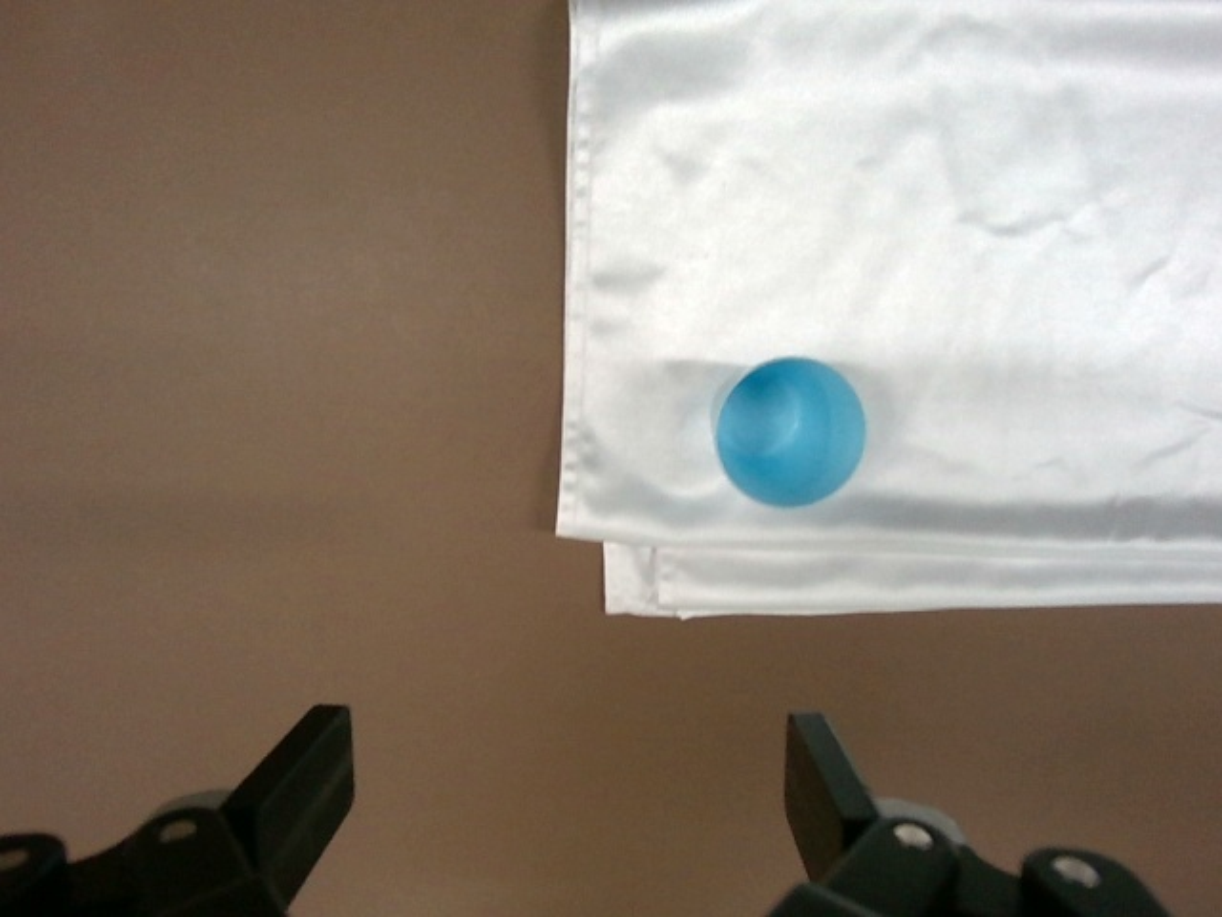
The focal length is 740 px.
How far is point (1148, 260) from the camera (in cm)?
43.2
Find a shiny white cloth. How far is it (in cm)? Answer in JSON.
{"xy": [951, 201], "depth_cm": 42.4}
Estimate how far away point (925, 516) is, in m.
0.451
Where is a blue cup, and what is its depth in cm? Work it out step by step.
Pixel: (791, 421)
Endpoints: (716, 432), (863, 432)
Size in pixels = 863 - 716 = 147 px
Actual size ≈ 8.0 cm
Distance = focal length × actual size / size in pixels = 740 × 8.0 / 147 = 40.3 cm
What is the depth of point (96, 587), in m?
0.456
